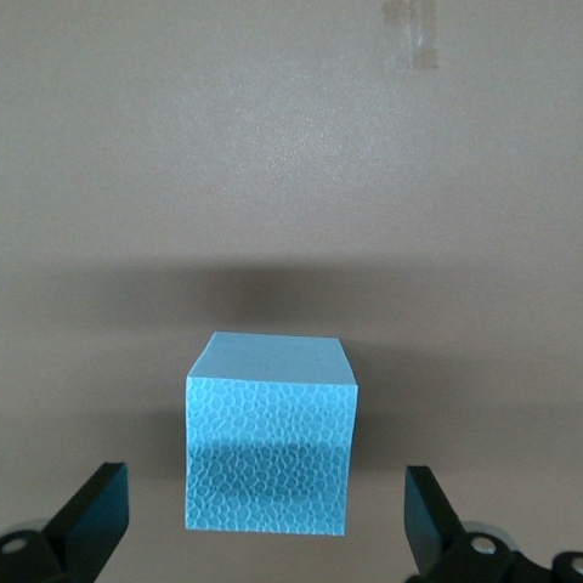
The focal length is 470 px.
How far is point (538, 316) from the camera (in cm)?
23.3
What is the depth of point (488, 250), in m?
0.226
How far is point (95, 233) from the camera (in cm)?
22.2
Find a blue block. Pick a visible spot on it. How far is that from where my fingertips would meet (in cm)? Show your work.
Where the fingertips would meet: pixel (268, 474), depth ≈ 16.4 cm
Blue block: pixel (271, 400), depth ≈ 16.2 cm
Ahead = object depth - fingertip depth = 16.2 - 16.4 = -0.2 cm
Right of the fingertips ≈ 0.1 cm
Down from the fingertips ≈ -2.7 cm
Straight-line distance = √(ahead² + right² + down²) = √((-0.2)² + 0.1² + (-2.7)²) = 2.7 cm
